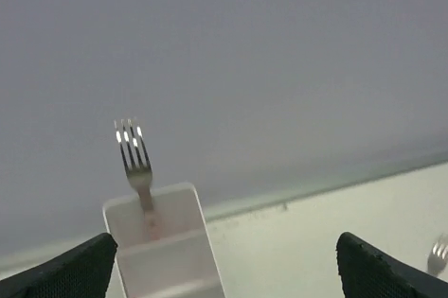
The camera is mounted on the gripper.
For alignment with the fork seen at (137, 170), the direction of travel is left.
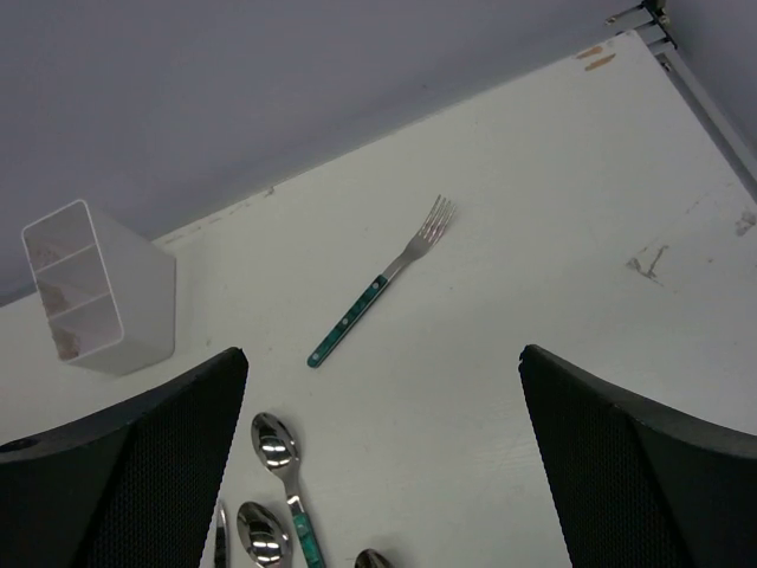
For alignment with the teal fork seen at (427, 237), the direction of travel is right.
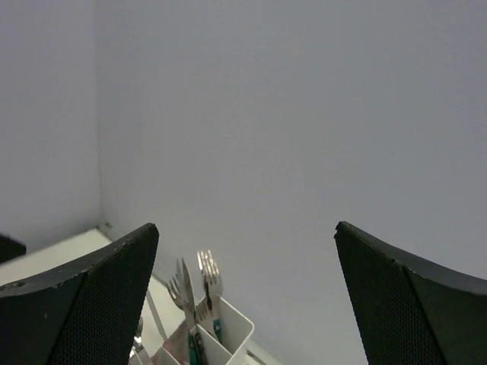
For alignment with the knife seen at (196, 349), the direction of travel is left.
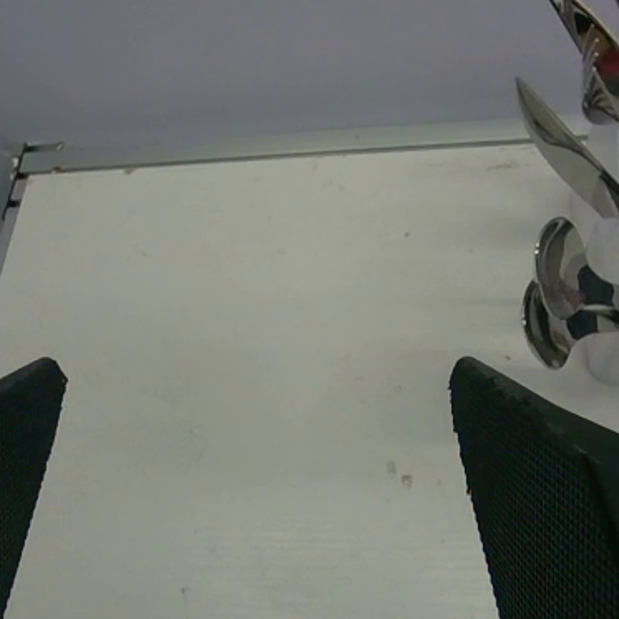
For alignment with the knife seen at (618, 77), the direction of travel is right.
